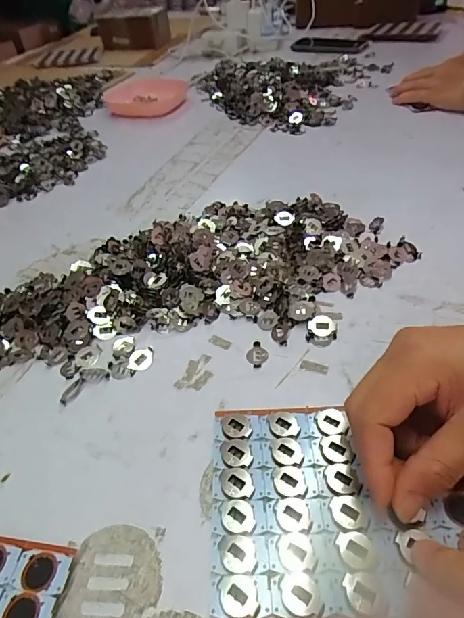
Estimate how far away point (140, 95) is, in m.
0.761
